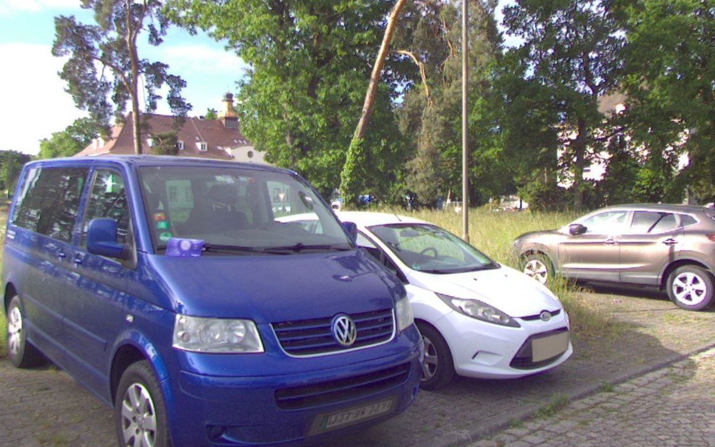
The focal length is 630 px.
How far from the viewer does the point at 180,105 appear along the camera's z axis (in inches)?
1877

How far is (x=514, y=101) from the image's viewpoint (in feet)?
151

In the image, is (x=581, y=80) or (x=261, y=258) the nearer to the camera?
(x=261, y=258)

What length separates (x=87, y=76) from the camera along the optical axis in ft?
154

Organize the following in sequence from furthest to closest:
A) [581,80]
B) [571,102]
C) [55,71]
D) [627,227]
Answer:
[55,71]
[571,102]
[581,80]
[627,227]

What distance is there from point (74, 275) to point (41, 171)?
173 centimetres

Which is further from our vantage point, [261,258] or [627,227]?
[627,227]

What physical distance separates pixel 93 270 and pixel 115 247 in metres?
0.52

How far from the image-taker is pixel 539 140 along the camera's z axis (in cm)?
4222

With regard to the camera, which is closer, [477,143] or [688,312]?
[688,312]

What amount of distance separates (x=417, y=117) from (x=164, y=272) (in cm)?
3181

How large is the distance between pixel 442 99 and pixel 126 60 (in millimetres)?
28095

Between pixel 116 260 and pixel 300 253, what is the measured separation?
119 cm

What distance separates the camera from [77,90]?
1783 inches

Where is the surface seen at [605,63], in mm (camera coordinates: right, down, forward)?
(16773, -10460, 43163)

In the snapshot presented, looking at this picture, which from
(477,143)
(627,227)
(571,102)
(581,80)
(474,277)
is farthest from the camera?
(477,143)

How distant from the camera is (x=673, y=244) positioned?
10.1 meters

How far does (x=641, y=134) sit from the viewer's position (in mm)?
37408

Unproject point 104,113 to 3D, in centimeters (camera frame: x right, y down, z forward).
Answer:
(-1938, -808, 4716)

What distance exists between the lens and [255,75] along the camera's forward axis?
38.4 metres

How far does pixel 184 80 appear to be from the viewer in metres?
47.1

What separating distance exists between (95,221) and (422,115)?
30.7 metres

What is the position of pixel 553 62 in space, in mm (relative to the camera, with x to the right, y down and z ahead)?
(14804, -11789, 47987)
